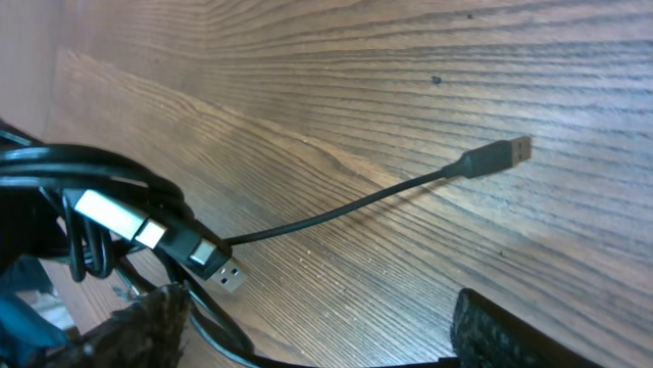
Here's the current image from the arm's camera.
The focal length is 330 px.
**depth of the free USB plug at (501,154)**
18.1 cm

**depth of point (163,39)**
40.2 cm

**depth of point (369,241)**
22.9 cm

